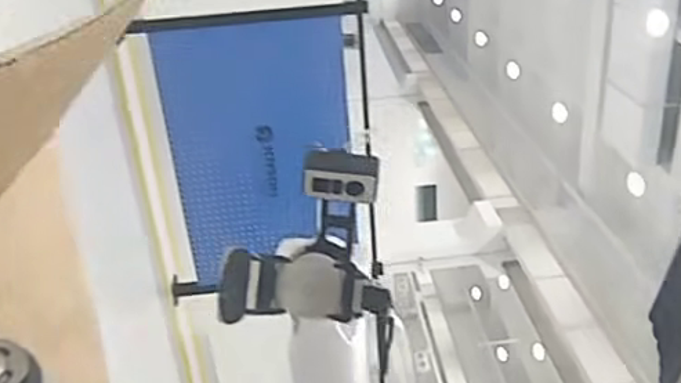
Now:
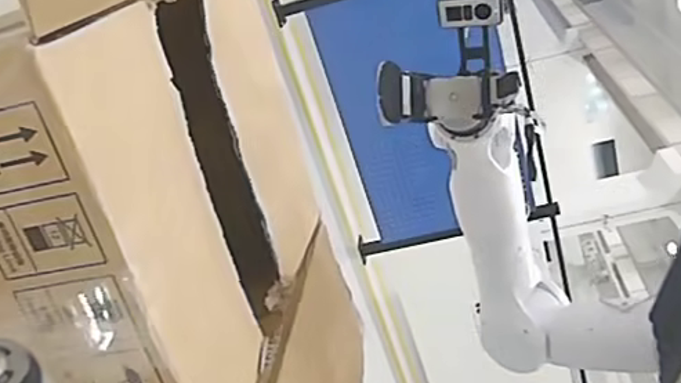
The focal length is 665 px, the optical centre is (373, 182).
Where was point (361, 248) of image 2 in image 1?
[174, 288]
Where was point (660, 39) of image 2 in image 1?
[489, 98]
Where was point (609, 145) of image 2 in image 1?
[432, 190]
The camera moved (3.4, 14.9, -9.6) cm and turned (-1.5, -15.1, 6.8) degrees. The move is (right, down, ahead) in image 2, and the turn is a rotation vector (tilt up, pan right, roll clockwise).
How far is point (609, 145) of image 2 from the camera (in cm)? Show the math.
In image 1: (432, 190)
Lens distortion: small
Without the rotation = (432, 190) rotated by (1.5, 15.1, -6.8) degrees = (616, 154)
Parallax in y = 154 − 145 = 9 px, too small to triangulate
Estimated depth ≈ 662.8 cm
